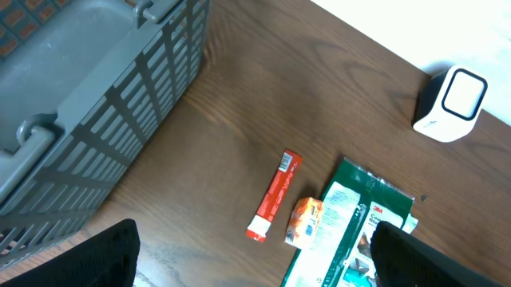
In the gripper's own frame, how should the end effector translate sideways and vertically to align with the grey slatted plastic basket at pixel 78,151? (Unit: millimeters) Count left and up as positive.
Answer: (+143, -24)
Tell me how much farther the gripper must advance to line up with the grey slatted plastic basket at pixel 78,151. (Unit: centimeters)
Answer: 11.2
